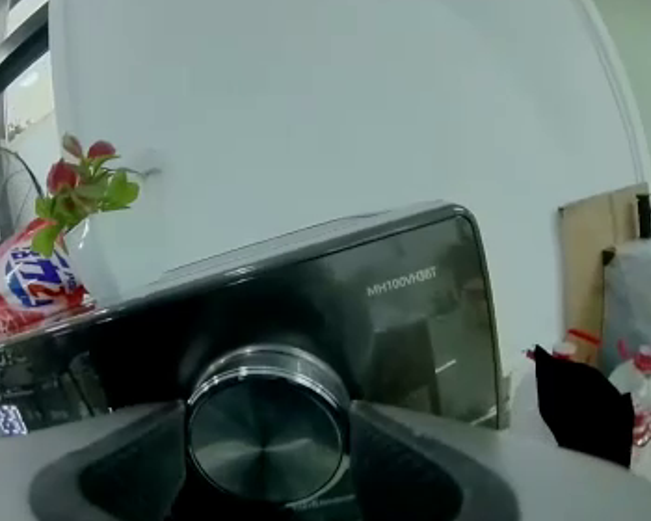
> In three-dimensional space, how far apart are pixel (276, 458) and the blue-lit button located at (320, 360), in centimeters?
not in view
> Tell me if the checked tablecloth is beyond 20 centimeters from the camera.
not in the image
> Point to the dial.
(268, 432)
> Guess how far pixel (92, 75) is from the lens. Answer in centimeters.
74.7
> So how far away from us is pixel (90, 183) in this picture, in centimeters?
17.6
